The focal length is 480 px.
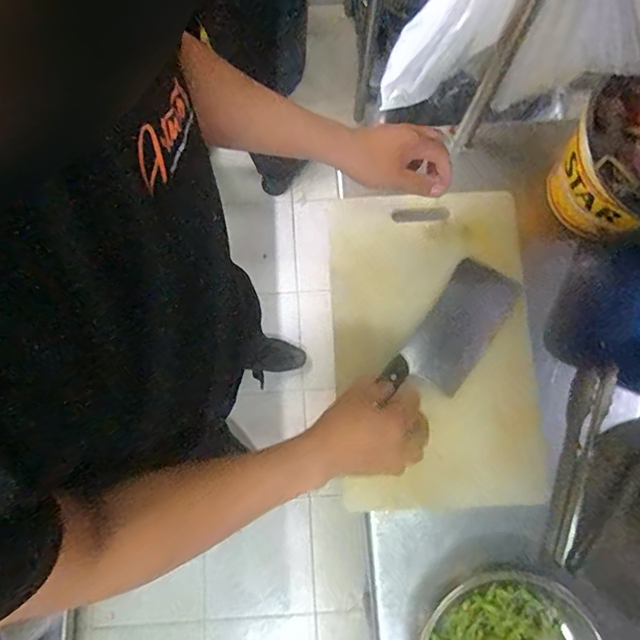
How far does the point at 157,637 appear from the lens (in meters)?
1.288

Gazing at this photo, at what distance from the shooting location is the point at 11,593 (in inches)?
11.63

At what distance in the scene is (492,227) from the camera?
2.106 feet

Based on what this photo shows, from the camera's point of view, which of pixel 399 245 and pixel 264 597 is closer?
pixel 399 245

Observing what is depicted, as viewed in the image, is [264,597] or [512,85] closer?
[512,85]

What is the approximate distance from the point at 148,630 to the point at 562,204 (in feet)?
4.667

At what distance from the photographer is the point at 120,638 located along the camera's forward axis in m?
1.281

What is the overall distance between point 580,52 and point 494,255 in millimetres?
243

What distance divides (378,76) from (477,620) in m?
1.254

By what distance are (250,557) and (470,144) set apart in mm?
1103

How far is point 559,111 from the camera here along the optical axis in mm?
549

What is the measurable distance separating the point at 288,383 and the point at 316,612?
1.965ft

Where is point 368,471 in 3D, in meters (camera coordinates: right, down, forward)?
(0.051, 0.157, 0.500)

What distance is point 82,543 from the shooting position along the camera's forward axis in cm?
34.3

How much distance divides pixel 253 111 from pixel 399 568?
0.540 metres

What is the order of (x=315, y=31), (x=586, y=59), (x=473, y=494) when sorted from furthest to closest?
(x=315, y=31) > (x=473, y=494) > (x=586, y=59)

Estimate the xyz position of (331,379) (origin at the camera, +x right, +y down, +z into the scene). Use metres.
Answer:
(0.032, 0.168, 1.361)

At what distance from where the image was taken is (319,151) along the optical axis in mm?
518

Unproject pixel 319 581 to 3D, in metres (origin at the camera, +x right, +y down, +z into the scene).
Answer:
(-0.002, 0.680, 1.252)

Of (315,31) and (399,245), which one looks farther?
(315,31)

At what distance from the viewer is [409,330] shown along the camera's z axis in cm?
62.8

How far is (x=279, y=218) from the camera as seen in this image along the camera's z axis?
1.448m

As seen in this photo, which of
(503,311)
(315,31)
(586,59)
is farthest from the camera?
(315,31)
